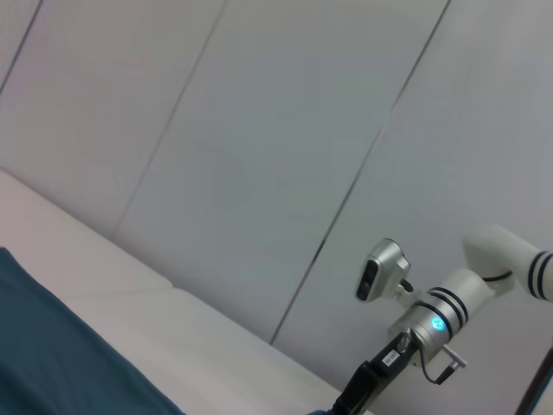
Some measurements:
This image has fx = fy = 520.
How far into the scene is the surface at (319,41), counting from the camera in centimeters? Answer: ~92.2 cm.
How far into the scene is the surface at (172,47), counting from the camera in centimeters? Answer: ~100.7 cm.
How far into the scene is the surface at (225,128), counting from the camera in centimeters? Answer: ~96.9 cm.
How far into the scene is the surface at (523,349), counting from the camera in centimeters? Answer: ~81.1 cm.
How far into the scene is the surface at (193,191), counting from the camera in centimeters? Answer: ~98.2 cm.
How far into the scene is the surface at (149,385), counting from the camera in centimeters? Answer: ~53.4 cm.
